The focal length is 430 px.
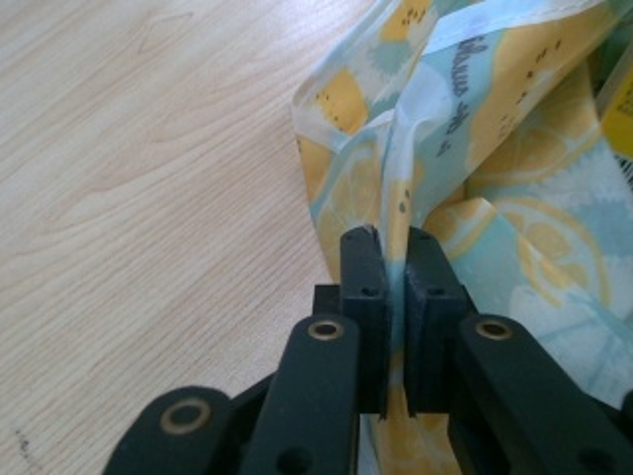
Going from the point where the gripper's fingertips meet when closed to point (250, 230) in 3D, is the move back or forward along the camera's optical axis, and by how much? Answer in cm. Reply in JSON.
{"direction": "forward", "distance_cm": 3.6}

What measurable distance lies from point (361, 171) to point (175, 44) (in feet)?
0.45

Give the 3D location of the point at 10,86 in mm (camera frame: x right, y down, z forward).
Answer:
(-146, -72, 212)

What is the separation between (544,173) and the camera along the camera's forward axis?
0.11 m

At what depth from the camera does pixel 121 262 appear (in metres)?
0.15

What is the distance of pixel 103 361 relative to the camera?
0.461 ft

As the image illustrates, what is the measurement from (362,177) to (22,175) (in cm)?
15.4

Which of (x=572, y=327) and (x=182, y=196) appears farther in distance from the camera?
(x=182, y=196)

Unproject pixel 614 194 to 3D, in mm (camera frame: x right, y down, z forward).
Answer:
(71, -10, 98)

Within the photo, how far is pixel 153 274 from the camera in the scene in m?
0.15

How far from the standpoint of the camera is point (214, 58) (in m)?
0.19

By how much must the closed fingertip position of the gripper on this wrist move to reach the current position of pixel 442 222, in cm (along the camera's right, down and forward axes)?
(1.8, -1.2, 0.0)

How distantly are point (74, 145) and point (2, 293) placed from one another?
0.214 ft

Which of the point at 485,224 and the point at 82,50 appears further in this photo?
the point at 82,50

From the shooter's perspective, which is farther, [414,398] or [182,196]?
[182,196]

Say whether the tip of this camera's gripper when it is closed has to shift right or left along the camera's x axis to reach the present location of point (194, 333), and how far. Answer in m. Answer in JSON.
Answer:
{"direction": "left", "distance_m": 0.054}

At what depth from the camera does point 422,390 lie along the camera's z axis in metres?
0.08

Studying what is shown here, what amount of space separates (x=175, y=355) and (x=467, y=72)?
0.11 metres

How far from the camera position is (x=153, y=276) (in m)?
0.15

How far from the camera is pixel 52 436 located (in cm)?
13.4

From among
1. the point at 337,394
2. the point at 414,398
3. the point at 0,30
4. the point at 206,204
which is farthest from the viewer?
the point at 0,30

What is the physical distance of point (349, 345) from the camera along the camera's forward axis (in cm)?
6.5

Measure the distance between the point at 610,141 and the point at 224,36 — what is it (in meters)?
0.16

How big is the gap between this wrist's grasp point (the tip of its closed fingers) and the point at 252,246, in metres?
0.05

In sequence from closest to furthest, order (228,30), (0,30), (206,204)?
1. (206,204)
2. (228,30)
3. (0,30)

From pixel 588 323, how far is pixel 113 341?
137 millimetres

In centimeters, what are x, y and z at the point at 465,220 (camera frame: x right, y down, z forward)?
(3.9, -0.4, 11.0)
